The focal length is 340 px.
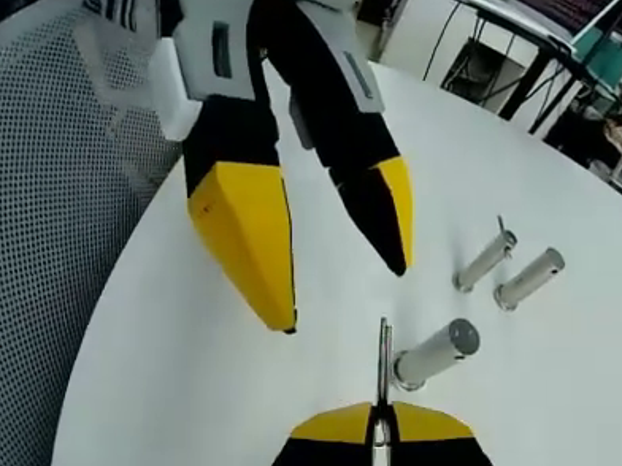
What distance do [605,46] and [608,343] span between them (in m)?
1.66

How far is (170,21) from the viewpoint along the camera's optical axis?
0.09m

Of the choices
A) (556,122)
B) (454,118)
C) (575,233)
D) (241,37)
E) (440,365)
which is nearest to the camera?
(241,37)

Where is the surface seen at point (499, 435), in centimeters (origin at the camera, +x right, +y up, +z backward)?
(12.2, -13.6, -16.9)

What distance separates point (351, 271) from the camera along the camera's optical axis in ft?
0.75

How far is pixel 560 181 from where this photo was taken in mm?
410

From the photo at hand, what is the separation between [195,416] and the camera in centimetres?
15.1

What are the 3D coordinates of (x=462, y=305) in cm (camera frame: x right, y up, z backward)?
(11.3, -5.4, -22.9)

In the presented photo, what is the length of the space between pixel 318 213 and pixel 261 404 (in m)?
0.14

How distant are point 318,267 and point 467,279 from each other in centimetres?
11.2

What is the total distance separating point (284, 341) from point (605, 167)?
7.952 ft

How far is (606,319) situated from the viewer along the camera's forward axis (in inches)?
10.09

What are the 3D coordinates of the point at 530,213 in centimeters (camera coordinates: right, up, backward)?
(25.3, 2.7, -33.0)

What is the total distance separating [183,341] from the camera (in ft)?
0.57

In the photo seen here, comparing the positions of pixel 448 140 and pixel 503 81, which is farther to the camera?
pixel 503 81

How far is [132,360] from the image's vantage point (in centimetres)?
16.1

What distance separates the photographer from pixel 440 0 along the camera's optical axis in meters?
1.42

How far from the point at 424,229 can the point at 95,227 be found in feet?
0.85

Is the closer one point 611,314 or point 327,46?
point 327,46

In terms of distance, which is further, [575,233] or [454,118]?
[454,118]

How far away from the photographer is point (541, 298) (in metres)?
0.25

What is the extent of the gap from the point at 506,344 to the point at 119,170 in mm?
327

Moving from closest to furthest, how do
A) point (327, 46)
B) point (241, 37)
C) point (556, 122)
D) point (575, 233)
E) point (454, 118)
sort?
point (241, 37), point (327, 46), point (575, 233), point (454, 118), point (556, 122)
